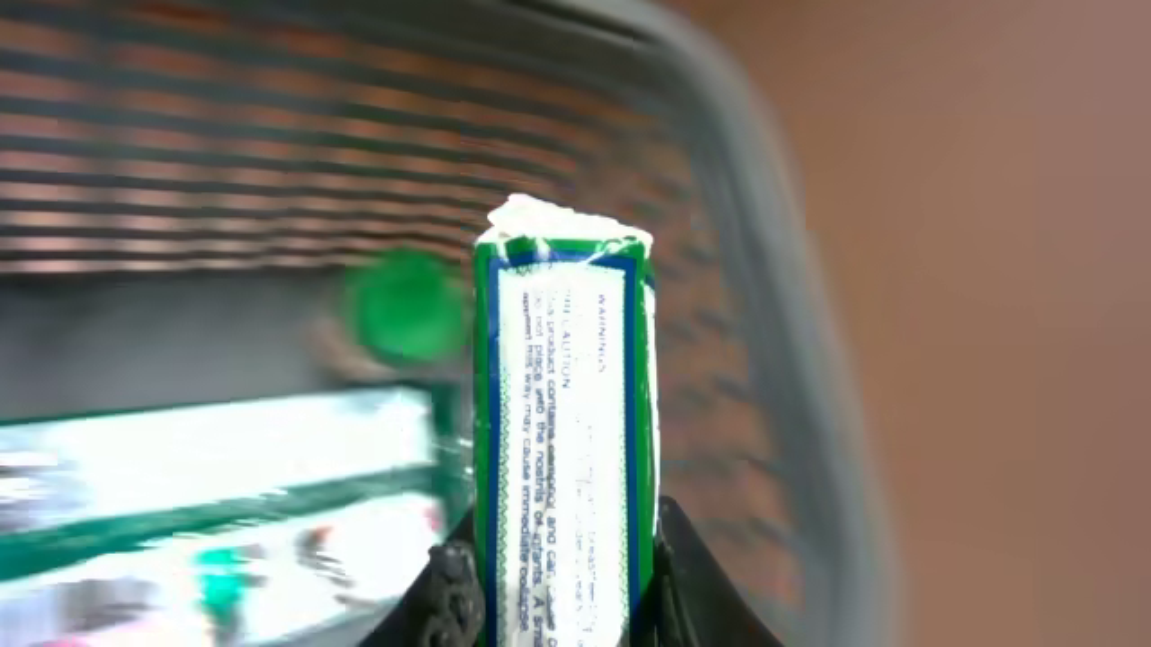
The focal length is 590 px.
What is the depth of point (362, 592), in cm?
32.9
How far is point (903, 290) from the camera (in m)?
0.47
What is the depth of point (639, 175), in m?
0.29
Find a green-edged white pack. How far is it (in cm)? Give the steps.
Position in the image: (560, 396)
Opposite edges: (477, 421), (657, 421)
Size in pixels = 657 - 477 = 180 px
Real size ≈ 2.5 cm
Depth = focal length × real size / size in pixels = 590 × 2.5 / 180 = 8.2 cm
